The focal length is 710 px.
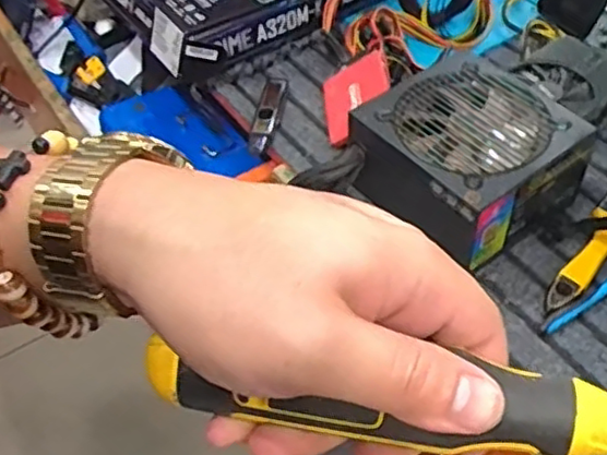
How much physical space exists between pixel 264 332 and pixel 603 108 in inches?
23.28

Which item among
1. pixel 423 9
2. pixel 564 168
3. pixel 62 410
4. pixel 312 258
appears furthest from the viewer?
pixel 62 410

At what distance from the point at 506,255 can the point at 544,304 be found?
62 millimetres

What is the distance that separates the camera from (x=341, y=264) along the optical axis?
20.7 cm

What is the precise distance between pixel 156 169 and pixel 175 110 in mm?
686

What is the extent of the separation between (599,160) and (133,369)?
1021mm

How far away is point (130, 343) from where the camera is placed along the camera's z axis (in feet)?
4.690

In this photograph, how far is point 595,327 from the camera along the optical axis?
21.77 inches

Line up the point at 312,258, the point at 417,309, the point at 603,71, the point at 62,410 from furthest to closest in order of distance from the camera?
the point at 62,410 → the point at 603,71 → the point at 417,309 → the point at 312,258

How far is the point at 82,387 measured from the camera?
1430 millimetres

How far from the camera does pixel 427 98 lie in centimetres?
64.0

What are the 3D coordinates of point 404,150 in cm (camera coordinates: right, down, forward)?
(8.3, -6.3, 58.0)

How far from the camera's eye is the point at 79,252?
0.223 m

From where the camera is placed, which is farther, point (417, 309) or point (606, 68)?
point (606, 68)

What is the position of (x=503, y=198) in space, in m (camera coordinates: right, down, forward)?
(0.154, -0.023, 0.542)

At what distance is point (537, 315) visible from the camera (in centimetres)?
55.9

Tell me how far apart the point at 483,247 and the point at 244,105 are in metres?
0.337

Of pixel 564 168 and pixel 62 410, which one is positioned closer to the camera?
pixel 564 168

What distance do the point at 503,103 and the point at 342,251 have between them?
1.517 ft

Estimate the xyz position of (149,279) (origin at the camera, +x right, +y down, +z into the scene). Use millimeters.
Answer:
(-45, 15, 211)

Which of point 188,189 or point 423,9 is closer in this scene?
point 188,189

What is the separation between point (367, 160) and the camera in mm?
611

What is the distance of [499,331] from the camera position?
0.250 meters
